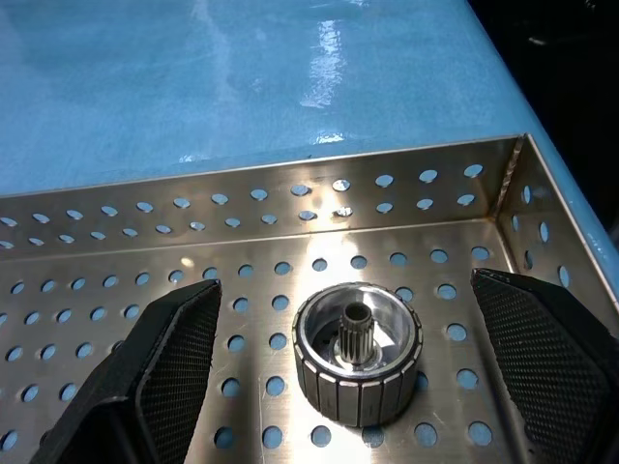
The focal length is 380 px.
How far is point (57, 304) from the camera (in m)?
0.16
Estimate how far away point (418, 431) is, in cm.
11.2
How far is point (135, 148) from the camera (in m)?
0.22
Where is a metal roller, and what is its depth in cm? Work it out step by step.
Position in the image: (358, 338)
Edge pixels: (349, 284), (370, 424)
Apparent size = √((370 - 349)² + (424 - 284)²) = 142 px
Physical size ≈ 4.1 cm
Distance from the camera = focal length × physical size / apparent size = 380 × 4.1 / 142 = 11.0 cm
